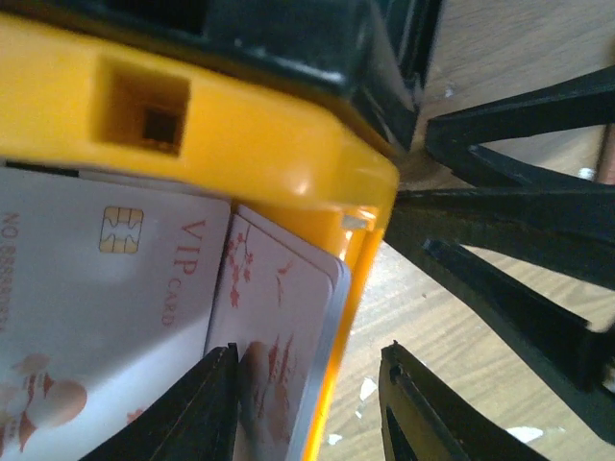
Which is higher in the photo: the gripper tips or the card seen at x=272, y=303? The card seen at x=272, y=303.
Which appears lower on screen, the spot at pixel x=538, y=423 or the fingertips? The spot at pixel x=538, y=423.
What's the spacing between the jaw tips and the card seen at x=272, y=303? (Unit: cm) 2.4 centimetres.
